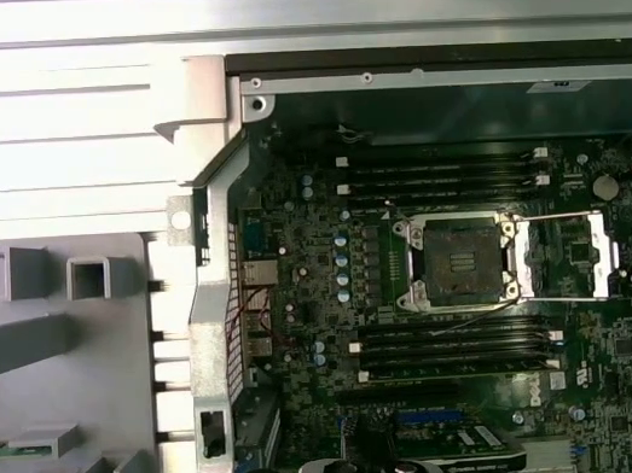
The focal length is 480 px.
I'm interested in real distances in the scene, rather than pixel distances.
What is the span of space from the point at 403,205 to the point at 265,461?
7.94 inches

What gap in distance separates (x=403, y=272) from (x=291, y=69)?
19.0 centimetres

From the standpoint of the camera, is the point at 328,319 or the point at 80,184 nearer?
the point at 328,319

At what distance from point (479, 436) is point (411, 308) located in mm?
99

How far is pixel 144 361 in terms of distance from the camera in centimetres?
37.5

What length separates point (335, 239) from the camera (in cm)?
35.4

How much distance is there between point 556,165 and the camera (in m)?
0.362

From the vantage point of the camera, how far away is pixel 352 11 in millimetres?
388

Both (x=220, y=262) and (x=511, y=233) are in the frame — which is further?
(x=511, y=233)

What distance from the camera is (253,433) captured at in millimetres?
264

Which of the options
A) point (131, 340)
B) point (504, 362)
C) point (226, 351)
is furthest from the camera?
point (131, 340)

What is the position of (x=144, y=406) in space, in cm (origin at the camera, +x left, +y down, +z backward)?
(13.3, 13.2, -37.3)

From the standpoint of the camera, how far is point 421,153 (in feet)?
1.191

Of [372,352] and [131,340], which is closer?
[372,352]

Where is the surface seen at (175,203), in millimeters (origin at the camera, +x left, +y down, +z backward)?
(66, -16, -231)

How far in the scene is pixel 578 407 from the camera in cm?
34.9

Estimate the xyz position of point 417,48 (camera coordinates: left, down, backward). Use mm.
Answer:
(-46, -84, -215)

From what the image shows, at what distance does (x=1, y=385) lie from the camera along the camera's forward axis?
1.232ft

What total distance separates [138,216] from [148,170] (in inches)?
1.47

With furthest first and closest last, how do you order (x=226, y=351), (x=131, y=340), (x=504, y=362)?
(x=131, y=340), (x=504, y=362), (x=226, y=351)

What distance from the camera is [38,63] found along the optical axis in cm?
39.5

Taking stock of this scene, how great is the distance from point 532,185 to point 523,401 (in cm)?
16.4

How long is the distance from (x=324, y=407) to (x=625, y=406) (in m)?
0.230
